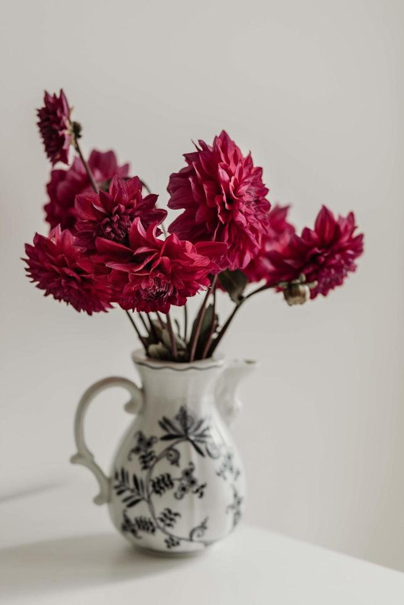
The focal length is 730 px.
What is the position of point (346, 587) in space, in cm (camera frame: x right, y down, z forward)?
(16, 31, 79)

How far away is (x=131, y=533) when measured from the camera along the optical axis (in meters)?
0.83

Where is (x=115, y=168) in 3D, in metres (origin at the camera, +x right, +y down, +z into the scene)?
(-0.11, -0.17, 0.93)

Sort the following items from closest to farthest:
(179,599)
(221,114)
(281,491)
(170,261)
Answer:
(170,261) < (179,599) < (221,114) < (281,491)

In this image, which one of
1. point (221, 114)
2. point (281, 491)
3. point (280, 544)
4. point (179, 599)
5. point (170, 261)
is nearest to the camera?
point (170, 261)

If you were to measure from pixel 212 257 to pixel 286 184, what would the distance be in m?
0.61

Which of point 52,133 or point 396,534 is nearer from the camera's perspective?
point 52,133

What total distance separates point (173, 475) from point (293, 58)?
0.73 m

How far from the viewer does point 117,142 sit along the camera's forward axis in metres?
1.04

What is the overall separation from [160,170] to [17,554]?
56cm

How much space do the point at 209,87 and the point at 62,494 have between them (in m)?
0.64

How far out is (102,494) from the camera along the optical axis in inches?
34.1

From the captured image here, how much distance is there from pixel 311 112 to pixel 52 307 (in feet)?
1.85

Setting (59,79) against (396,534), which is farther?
(396,534)

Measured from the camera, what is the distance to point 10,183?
0.94 m

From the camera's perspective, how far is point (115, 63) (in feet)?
3.34

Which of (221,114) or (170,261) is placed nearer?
(170,261)

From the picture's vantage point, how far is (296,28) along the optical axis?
1.19 m

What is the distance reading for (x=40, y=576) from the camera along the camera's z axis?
805 mm

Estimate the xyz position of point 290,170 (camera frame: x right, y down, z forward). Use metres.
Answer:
(0.15, -0.22, 1.24)

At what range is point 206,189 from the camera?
65 centimetres

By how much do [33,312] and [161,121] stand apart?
1.11 ft

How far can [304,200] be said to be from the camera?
1256mm
